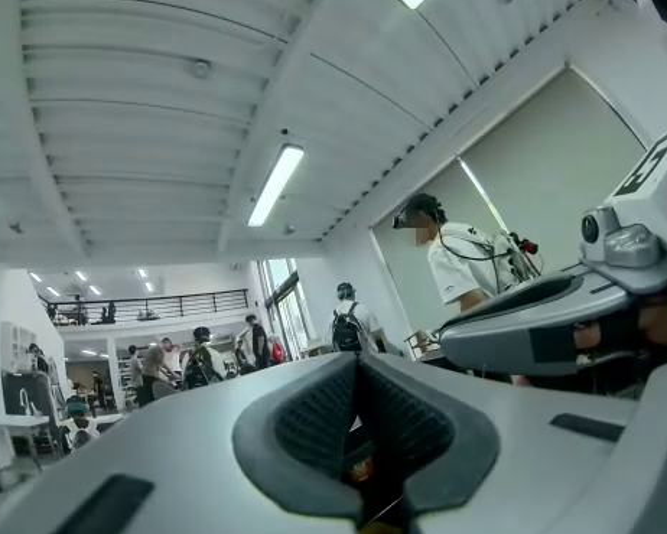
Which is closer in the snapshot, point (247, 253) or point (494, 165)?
point (494, 165)

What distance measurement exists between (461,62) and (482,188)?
4.974ft

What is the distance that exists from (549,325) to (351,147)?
2807mm

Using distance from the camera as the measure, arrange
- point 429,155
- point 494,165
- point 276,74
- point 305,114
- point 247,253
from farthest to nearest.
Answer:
1. point 247,253
2. point 429,155
3. point 494,165
4. point 305,114
5. point 276,74

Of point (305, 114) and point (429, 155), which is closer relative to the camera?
point (305, 114)

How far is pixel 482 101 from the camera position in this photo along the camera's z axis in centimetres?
181.9

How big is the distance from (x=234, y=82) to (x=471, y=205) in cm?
291.9

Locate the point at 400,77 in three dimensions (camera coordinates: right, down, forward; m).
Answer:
(0.625, -1.859, 1.606)

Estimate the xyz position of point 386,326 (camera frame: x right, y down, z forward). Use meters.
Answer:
(0.893, 1.047, 3.638)

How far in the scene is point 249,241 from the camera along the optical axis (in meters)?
3.805

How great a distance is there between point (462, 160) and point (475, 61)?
1251 mm

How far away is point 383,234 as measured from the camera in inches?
138.62

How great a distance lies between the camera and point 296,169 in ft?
8.338

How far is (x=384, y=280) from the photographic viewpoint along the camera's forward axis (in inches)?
139.14

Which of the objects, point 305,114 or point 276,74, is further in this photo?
point 305,114

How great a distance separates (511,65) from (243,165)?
10.959ft

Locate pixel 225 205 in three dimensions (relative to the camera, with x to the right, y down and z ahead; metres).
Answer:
(-1.456, -0.798, 2.724)

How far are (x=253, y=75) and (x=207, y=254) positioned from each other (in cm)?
277.5

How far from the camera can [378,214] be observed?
3.384m

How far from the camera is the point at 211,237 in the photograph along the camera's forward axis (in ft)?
10.908

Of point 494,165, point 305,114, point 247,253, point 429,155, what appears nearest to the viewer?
point 305,114

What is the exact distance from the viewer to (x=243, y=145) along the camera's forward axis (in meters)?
1.949

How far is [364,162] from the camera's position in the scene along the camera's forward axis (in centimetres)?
276.5
